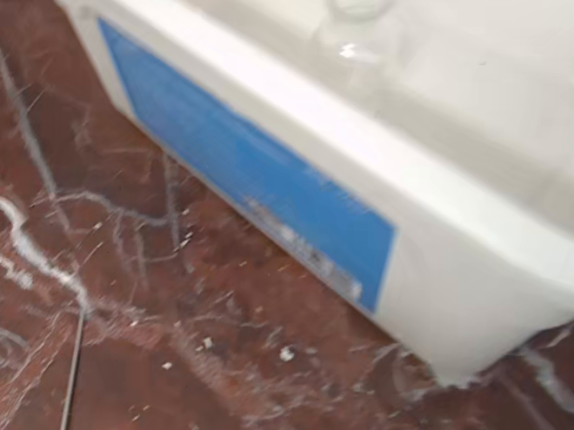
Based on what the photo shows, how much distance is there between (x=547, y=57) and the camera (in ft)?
1.343

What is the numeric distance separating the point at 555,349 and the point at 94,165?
0.898 ft

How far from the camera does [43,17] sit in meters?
0.457

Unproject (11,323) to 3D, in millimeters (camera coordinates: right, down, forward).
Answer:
(-169, 65, 337)

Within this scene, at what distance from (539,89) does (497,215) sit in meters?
0.254

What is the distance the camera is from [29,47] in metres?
0.442

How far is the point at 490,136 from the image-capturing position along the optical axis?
0.390 m

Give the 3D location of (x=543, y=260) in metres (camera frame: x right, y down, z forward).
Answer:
(0.058, 0.010, 0.170)

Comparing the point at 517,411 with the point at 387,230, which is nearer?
the point at 387,230

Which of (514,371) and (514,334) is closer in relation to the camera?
(514,334)

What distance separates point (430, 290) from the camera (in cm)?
25.3

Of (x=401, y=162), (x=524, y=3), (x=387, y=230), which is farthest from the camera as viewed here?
(x=524, y=3)

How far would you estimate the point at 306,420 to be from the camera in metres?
0.320

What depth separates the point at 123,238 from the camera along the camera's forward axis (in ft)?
1.193

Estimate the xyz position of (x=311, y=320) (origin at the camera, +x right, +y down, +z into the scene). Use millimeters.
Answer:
(9, 54, 343)

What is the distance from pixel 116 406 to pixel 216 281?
3.48 inches

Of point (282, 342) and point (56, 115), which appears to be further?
point (56, 115)

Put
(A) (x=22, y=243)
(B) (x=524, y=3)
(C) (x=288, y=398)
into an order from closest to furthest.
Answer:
(C) (x=288, y=398)
(A) (x=22, y=243)
(B) (x=524, y=3)

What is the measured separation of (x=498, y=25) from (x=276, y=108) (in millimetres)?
270

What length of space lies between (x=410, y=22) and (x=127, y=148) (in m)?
0.206

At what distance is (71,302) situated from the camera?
34.4 cm

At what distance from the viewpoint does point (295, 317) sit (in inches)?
13.53

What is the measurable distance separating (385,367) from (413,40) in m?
0.206
